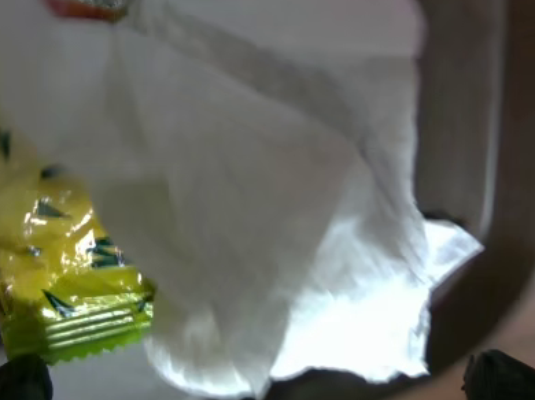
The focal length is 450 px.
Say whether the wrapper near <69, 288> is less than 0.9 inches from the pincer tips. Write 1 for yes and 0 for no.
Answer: 0
